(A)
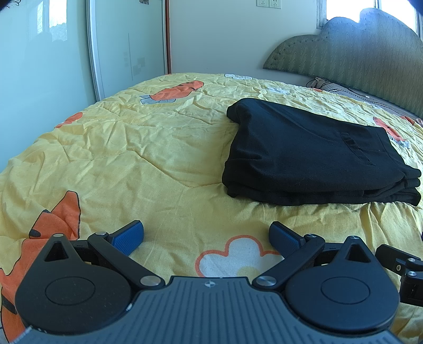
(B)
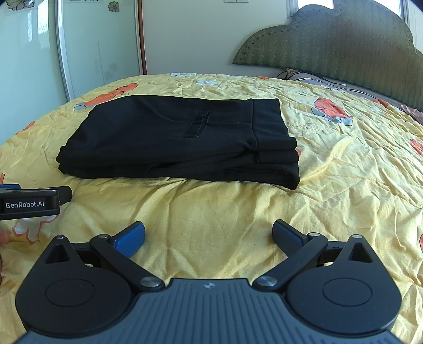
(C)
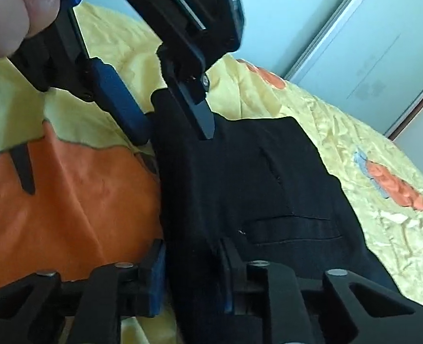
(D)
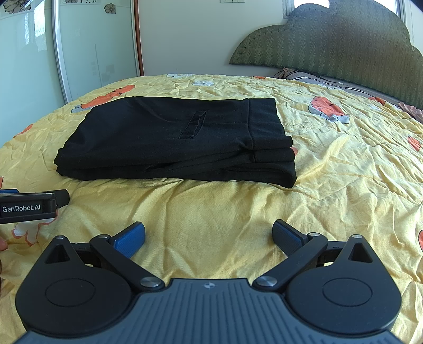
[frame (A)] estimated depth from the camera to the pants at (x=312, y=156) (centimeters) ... 19
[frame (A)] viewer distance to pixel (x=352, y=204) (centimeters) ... 16
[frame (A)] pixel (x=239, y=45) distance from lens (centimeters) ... 117
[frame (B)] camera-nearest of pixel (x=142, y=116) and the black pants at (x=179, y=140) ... black pants at (x=179, y=140)
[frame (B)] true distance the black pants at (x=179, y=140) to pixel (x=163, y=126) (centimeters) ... 6
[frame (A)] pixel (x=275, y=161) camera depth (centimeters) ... 17
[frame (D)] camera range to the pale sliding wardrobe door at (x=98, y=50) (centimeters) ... 89
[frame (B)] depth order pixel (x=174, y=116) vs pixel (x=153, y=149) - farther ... pixel (x=174, y=116)
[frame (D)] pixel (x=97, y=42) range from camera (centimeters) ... 86
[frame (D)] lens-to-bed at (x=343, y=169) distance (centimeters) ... 20
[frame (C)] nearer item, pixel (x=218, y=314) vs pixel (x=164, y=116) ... pixel (x=218, y=314)
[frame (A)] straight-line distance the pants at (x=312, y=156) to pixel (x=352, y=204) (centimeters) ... 7
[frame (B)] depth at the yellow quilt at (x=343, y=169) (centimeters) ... 20
